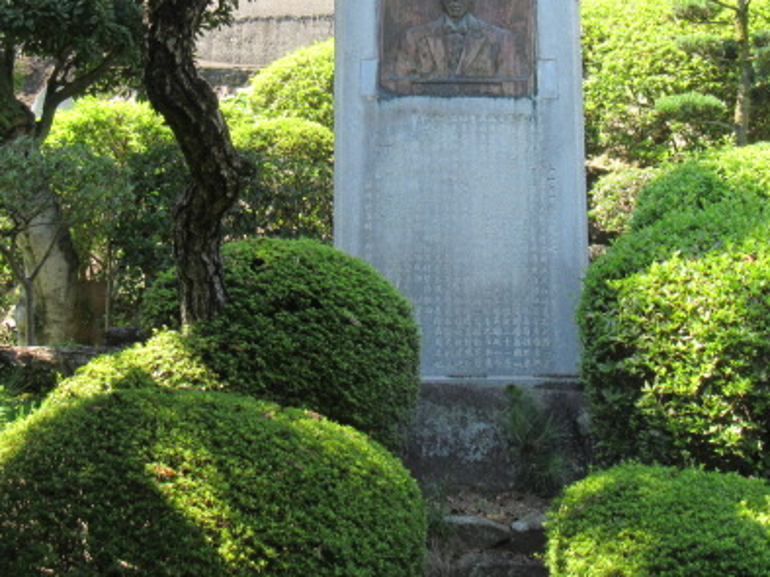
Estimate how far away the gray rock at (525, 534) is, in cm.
539.5
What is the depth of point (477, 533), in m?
5.41
